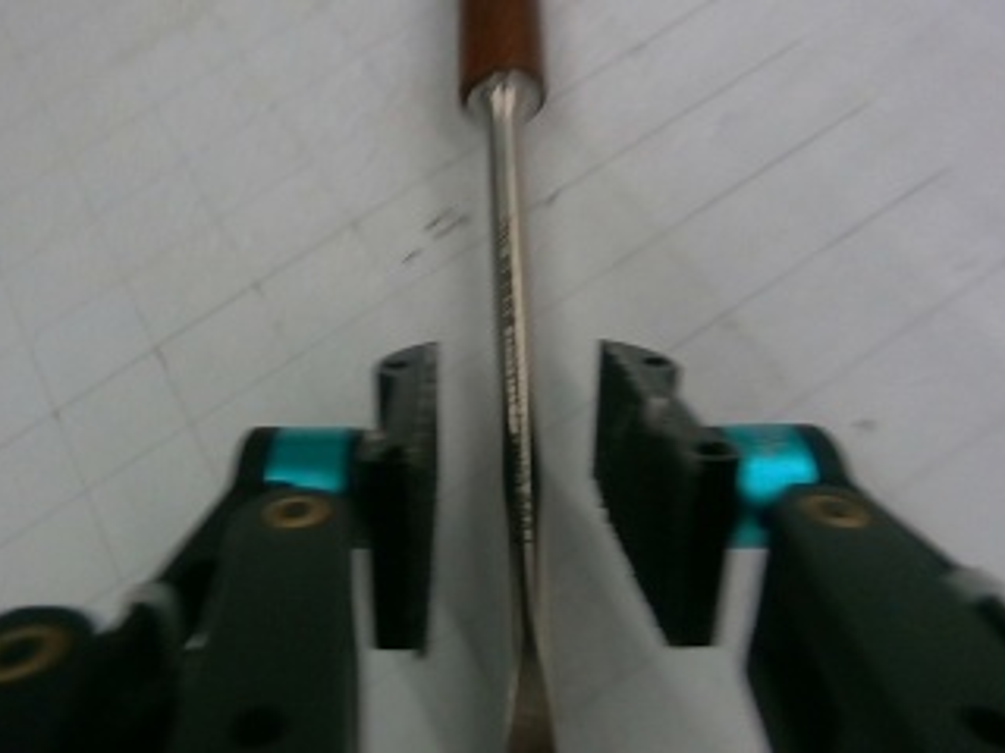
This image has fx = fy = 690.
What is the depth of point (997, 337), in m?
0.11
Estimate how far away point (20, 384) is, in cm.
14.4
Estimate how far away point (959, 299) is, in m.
0.12
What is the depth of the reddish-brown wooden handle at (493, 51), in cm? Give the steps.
Real size ≈ 1.6 cm
Edge pixels: (460, 51), (541, 51)
Size in pixels = 541 − 460 = 81 px
Distance from the camera = focal length × real size / size in pixels = 690 × 1.6 / 81 = 13.6 cm
